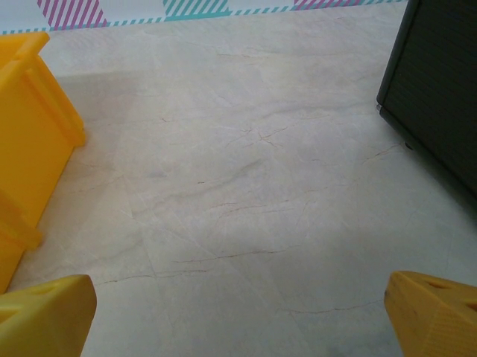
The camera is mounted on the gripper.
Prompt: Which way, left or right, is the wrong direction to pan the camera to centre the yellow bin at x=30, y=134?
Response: Right

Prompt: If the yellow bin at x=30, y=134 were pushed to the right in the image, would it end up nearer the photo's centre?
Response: Yes

